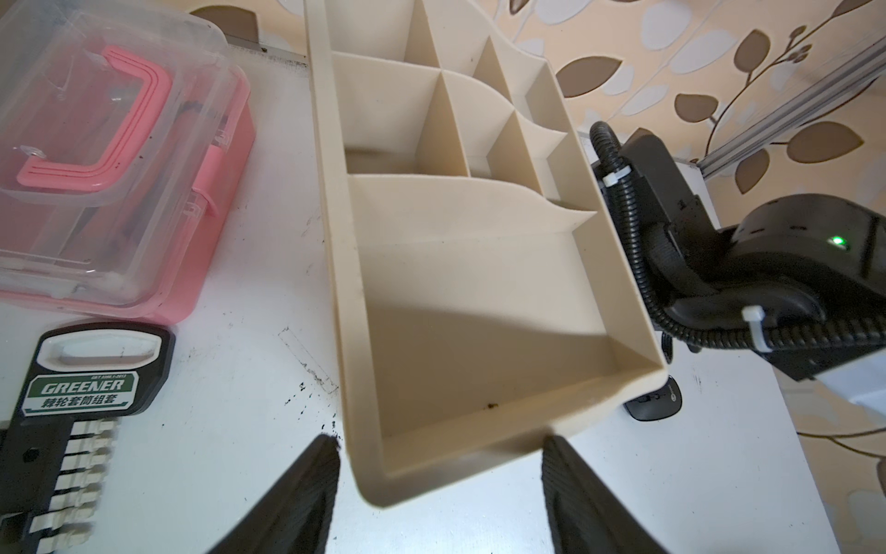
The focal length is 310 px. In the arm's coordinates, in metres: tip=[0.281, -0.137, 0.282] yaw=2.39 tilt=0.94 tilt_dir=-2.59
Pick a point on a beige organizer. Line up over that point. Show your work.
Beige organizer: pixel (503, 229)
Spot straight below the gripper: (356, 432)
Error right in the image ≈ 0.045 m
Error up in the image ≈ 0.098 m
Image right, in the arm's axes = (cos(yaw), sin(yaw)) = (cos(2.39), sin(2.39)) = (-0.731, 0.683)
Image up, in the arm's axes = (-sin(yaw), cos(yaw)) = (-0.683, -0.731)
Move = error right × image right + error up × image up = 0.045 × (-0.731, 0.683) + 0.098 × (-0.683, -0.731) = (-0.100, -0.041) m
Goal = tip + move = (0.281, -0.137) + (-0.100, -0.041) = (0.181, -0.178) m
Distance to move = √((-0.100)² + (-0.041)²) = 0.108 m
Lined up to begin with (within 0.02 m)? 0.108 ≥ 0.02, so no
